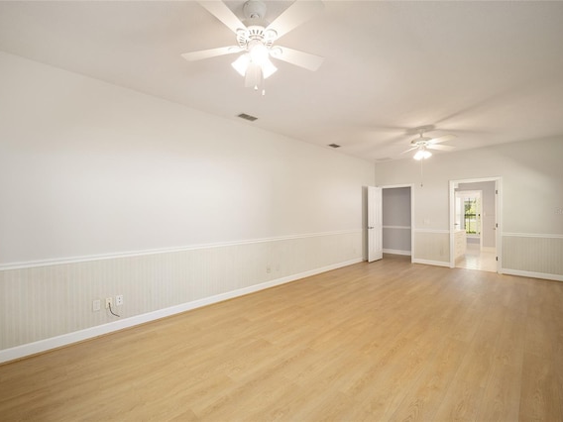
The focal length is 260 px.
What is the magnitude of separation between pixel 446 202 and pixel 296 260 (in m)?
4.21

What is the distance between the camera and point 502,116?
4.14 meters

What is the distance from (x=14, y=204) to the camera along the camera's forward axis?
243 cm

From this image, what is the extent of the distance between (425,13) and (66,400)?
12.9 feet

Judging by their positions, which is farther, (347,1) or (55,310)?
(55,310)

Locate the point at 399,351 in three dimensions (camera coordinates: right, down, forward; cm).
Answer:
(118, 140, 267)

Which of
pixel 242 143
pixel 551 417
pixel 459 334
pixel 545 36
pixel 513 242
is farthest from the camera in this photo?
pixel 513 242

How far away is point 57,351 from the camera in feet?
8.43

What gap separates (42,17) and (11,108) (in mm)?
991

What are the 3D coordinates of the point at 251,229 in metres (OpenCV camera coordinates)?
(-0.52, 0.31, 4.51)

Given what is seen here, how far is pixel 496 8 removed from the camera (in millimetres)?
1945

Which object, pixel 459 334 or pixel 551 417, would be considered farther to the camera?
pixel 459 334

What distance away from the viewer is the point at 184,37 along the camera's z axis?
7.37ft

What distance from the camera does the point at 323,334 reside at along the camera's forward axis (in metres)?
3.01

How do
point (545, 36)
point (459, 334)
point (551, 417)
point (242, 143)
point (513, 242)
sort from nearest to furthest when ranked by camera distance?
1. point (551, 417)
2. point (545, 36)
3. point (459, 334)
4. point (242, 143)
5. point (513, 242)

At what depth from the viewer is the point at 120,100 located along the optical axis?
10.1 ft

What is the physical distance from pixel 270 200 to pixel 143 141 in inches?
90.5

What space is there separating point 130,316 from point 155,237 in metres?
0.98

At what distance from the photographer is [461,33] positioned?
2.21 meters

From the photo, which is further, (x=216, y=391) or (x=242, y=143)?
(x=242, y=143)

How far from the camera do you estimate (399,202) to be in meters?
8.79

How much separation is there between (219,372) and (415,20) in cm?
328

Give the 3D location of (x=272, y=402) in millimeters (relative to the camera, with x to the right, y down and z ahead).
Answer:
(-71, 1402, 1925)
